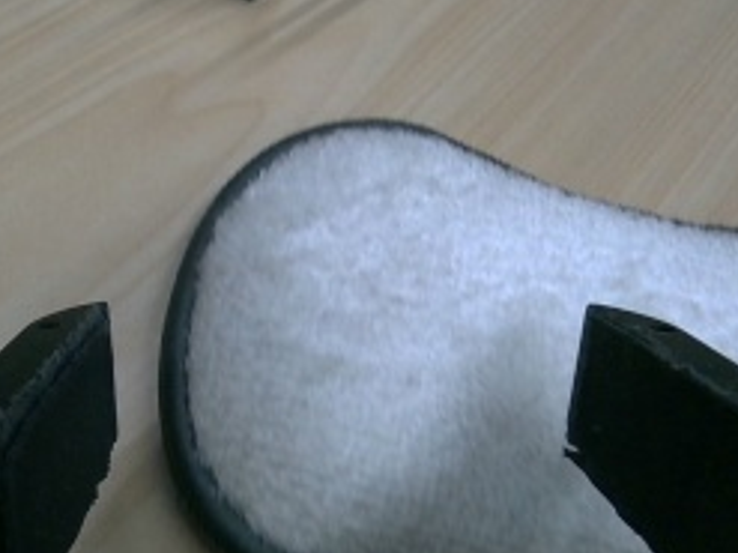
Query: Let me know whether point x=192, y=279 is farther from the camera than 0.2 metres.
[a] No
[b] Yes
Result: a
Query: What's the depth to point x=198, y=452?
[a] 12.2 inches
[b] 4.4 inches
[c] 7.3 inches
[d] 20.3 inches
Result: b
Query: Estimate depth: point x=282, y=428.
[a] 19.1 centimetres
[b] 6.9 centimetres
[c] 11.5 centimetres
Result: c
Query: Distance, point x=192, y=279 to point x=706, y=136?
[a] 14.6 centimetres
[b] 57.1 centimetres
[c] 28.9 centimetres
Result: a
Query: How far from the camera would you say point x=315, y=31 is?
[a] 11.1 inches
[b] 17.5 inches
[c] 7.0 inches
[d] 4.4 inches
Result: c
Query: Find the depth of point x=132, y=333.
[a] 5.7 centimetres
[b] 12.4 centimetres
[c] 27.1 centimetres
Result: b
